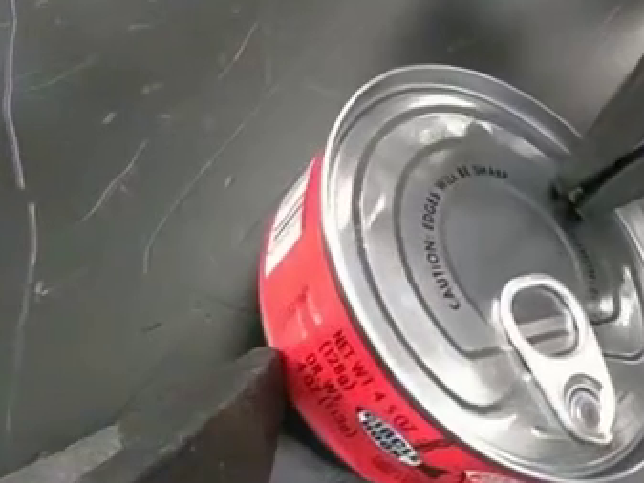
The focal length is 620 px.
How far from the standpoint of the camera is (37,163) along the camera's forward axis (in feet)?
0.487

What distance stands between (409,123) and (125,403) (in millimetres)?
83

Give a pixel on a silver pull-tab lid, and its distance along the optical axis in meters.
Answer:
(472, 298), 0.112 meters

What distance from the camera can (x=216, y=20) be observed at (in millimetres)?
165

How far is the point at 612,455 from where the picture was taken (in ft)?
0.340

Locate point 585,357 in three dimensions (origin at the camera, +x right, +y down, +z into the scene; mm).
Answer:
(50, 22, 111)

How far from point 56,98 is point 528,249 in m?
0.112

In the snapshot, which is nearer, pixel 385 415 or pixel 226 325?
pixel 385 415

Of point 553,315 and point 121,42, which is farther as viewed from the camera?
point 121,42

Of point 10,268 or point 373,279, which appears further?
point 10,268

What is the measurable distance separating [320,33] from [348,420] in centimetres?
10.5

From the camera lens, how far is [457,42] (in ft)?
0.570

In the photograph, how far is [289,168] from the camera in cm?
15.6

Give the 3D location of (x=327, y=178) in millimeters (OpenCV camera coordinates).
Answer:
(1, -11, 110)

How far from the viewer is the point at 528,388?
0.104 meters

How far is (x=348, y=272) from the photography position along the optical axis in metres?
0.103

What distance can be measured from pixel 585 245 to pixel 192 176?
93mm

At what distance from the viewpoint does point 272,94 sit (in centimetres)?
16.1
